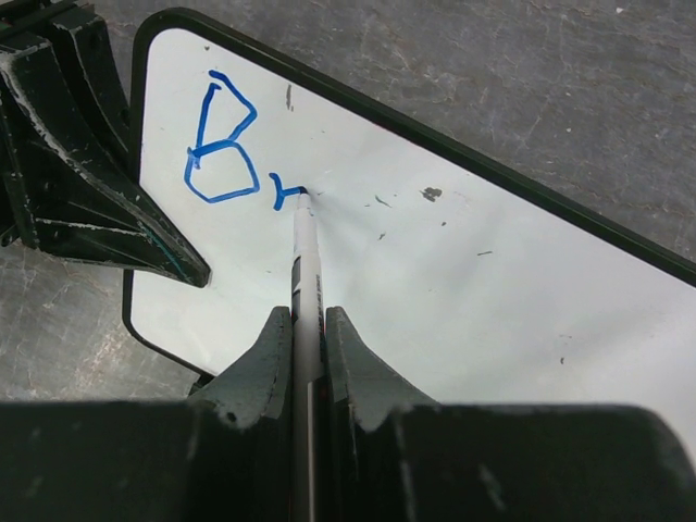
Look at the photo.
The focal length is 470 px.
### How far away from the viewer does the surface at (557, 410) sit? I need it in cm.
Relative to the camera, the surface at (557, 410) sits at a depth of 3.5 cm.

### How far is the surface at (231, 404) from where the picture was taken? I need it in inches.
From where the picture was taken, the surface at (231, 404) is about 2.9 in away.

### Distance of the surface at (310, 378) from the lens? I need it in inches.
From the lens, the surface at (310, 378) is about 4.3 in away.

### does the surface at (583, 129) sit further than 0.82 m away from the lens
no

